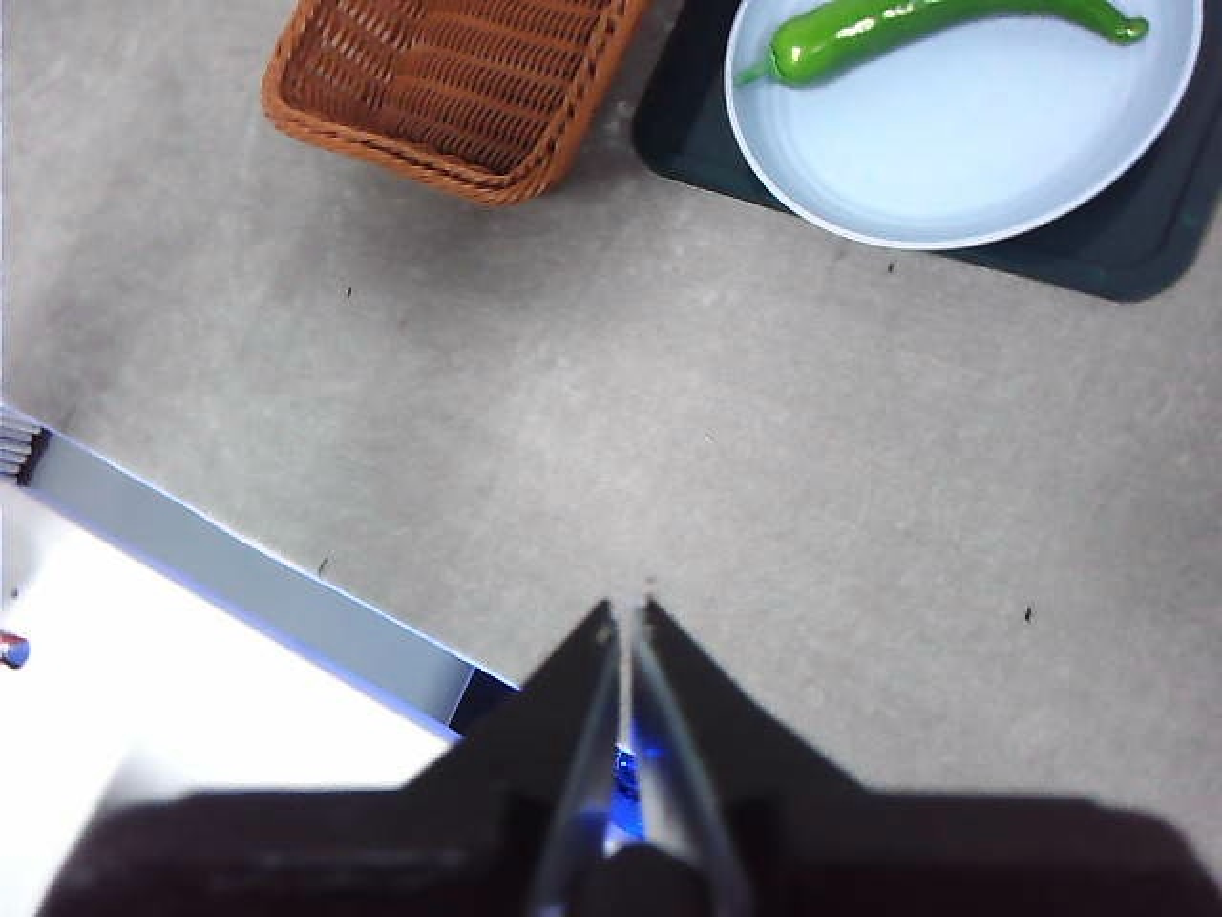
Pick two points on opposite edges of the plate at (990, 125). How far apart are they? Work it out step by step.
Physical span ≈ 18.1 cm
Opposite edges: (732, 125), (1165, 125)
Apparent span = 1165 − 732 = 433 px
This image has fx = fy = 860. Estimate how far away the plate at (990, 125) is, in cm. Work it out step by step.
Distance from the camera = focal length × physical span ÷ apparent span = 860 × 18.1 ÷ 433 = 35.9 cm
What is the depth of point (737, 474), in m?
0.405
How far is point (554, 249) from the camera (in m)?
0.461
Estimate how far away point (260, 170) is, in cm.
53.7
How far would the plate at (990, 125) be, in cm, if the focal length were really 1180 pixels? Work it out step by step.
Distance from the camera = focal length × physical span ÷ apparent span = 1180 × 18.1 ÷ 433 = 49.3 cm
